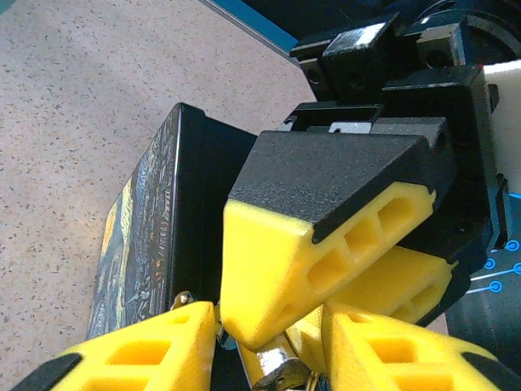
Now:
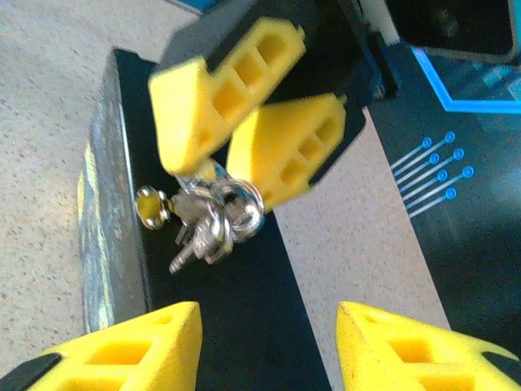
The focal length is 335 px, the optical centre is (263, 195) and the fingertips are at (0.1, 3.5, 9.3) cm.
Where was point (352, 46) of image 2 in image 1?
[478, 201]
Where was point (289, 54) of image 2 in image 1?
[413, 219]
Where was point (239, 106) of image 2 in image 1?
[336, 275]
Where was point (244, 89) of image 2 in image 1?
[348, 258]
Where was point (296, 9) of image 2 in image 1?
[435, 169]
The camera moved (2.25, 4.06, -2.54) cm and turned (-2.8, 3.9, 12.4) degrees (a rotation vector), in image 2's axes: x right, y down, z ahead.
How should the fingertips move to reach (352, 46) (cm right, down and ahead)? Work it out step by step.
In image 1: (478, 201)
Lens distortion: small
Without the rotation = (478, 201) rotated by (2.8, -3.9, -12.4) degrees = (443, 143)
Shift in y = 143 - 46 = 97 px
Pixels from centre = 143 - 195 = -52 px
Depth = (focal length * move down - pixels from centre * move ahead) / shift = (335 * 4.06 - (-52) * (-2.54)) / 97 = (1360.1 - 132.08) / 97 = 1228.02 / 97 = 12.7 cm
Right of the camera = (x - centre x) * depth / focal length = (352 - 263) * 12.7 / 335 = 3.4 cm
Down from the camera = (y - centre y) * depth / focal length = (46 - 195) * 12.7 / 335 = -5.6 cm
From the fingertips = (right, down, depth) - fingertips = (3.4, -5.6, 12.7) - (0.1, 3.5, 9.3) = (3.3, -9.1, 3.4) cm
If I closed now, would that point be between the fingertips? no
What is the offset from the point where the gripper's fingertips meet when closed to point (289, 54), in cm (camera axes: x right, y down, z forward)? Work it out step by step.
In image 1: (413, 219)
Lens distortion: small
Without the rotation = (413, 219) rotated by (2.8, -3.9, -12.4) degrees = (386, 173)
Shift in y = 173 - 54 = 119 px
Pixels from centre = 173 - 195 = -22 px
Depth = (focal length * move down - pixels from centre * move ahead) / shift = (335 * 4.06 - (-22) * (-2.54)) / 119 = (1360.1 - 55.88) / 119 = 1304.22 / 119 = 11.0 cm
Right of the camera = (x - centre x) * depth / focal length = (289 - 263) * 11.0 / 335 = 0.9 cm
Down from the camera = (y - centre y) * depth / focal length = (54 - 195) * 11.0 / 335 = -4.6 cm
From the fingertips = (right, down, depth) - fingertips = (0.9, -4.6, 11.0) - (0.1, 3.5, 9.3) = (0.8, -8.1, 1.7) cm
If I closed now, would that point be between the fingertips? no
